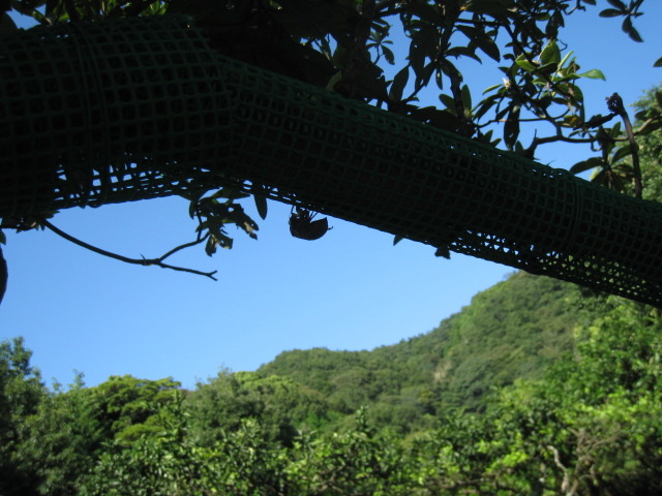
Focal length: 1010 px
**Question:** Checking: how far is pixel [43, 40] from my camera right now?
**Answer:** Roughly 753mm.

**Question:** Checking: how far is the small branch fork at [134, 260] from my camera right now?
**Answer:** Roughly 925mm.

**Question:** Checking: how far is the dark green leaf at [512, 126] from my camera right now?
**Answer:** Roughly 1201mm.

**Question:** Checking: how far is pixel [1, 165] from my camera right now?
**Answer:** Roughly 728mm.

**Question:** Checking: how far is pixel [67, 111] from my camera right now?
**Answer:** Roughly 735mm.

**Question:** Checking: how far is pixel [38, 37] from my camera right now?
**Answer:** Roughly 755mm.

